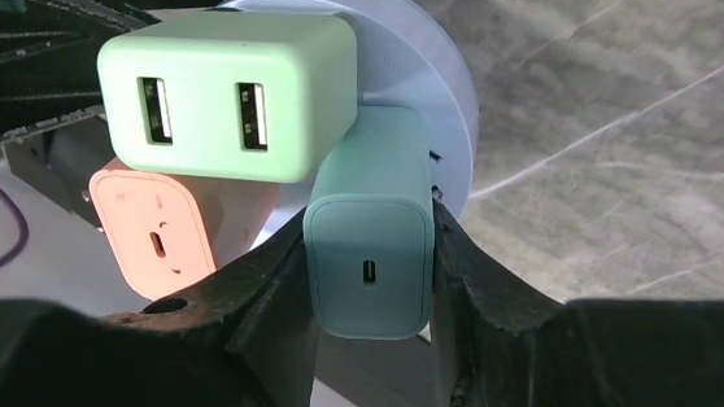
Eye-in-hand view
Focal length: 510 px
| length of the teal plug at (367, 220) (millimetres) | 59 |
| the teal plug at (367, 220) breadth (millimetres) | 27 |
